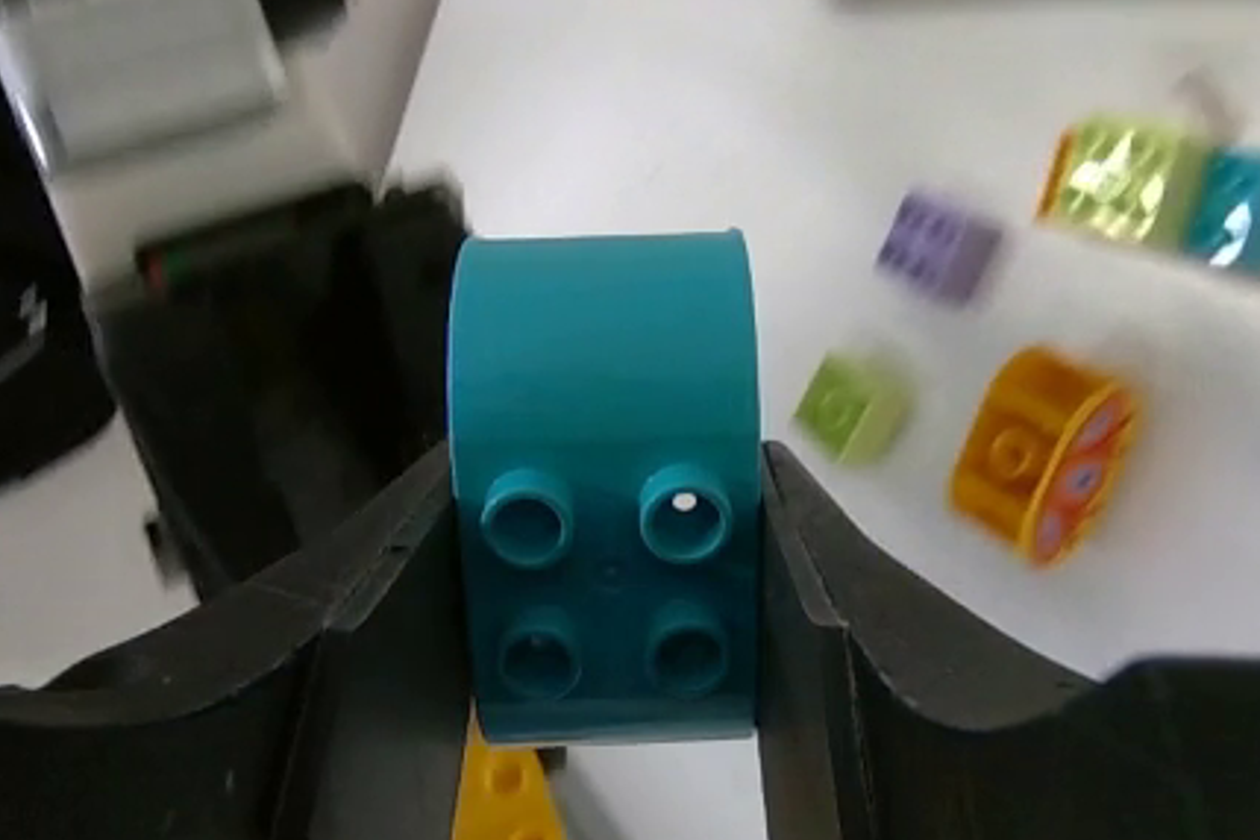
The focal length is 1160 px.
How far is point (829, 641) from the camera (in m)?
0.082
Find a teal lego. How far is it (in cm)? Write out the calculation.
Location: (600, 353)
Opposite edges: (599, 240), (614, 739)
Span in pixels = √((614 - 599)² + (739 - 240)²) = 499 px
Real span ≈ 5.4 cm
Distance from the camera = focal length · real span / span in pixels = 1160 · 5.4 / 499 = 12.6 cm
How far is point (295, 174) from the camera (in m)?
0.233
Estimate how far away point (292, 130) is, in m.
0.229
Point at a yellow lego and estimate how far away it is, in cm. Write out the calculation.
Location: (1058, 424)
Opposite edges: (1007, 540), (1082, 365)
Span in pixels = √((1082 - 1007)² + (540 - 365)²) = 190 px
Real span ≈ 5.9 cm
Distance from the camera = focal length · real span / span in pixels = 1160 · 5.9 / 190 = 36.0 cm
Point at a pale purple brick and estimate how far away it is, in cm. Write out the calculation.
Location: (941, 248)
Opposite edges: (894, 227), (987, 269)
Span in pixels = √((987 - 894)² + (269 - 227)²) = 102 px
Real span ≈ 3.7 cm
Distance from the camera = focal length · real span / span in pixels = 1160 · 3.7 / 102 = 42.1 cm
